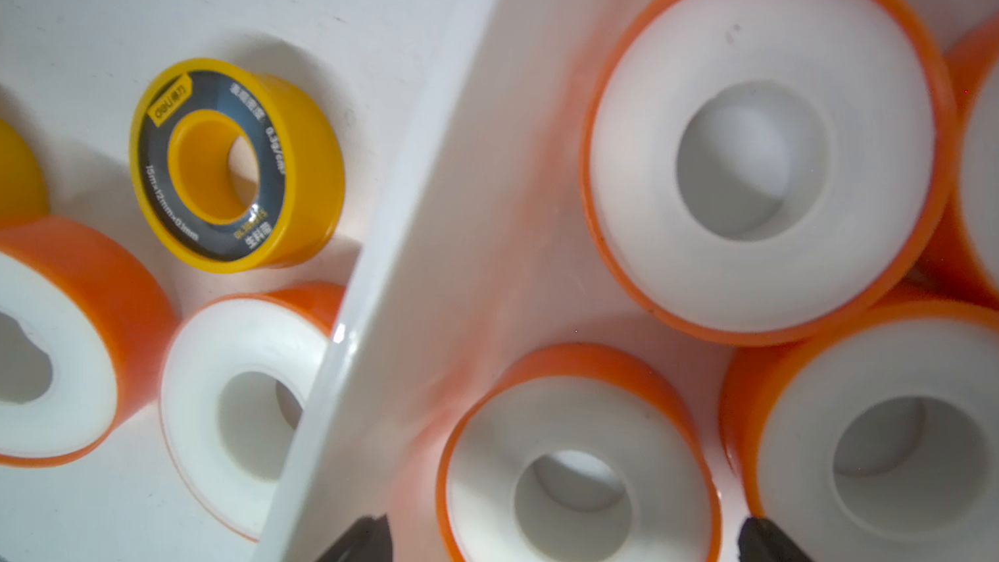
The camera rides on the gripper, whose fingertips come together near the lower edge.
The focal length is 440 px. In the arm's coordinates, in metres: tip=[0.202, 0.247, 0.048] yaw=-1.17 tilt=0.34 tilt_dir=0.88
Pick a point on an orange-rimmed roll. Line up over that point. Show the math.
Orange-rimmed roll: at (579, 514)
Where the gripper would land: (578, 447)
Offset right in the picture ≈ 0.002 m
Offset up in the picture ≈ -0.017 m
Picture right, in the arm's axes = (cos(yaw), sin(yaw)) = (cos(-1.17), sin(-1.17)) = (0.390, -0.921)
Picture up, in the arm's axes = (-sin(yaw), cos(yaw)) = (0.921, 0.390)
Move = offset right * picture right + offset up * picture up = 0.002 * (0.390, -0.921) + (-0.017) * (0.921, 0.390) = (-0.015, -0.008) m
Goal = tip + move = (0.202, 0.247) + (-0.015, -0.008) = (0.187, 0.239) m
Length of the move = sqrt((-0.015)^2 + (-0.008)^2) = 0.017 m
Lined up to begin with (within 0.02 m)? 0.017 < 0.02, so yes
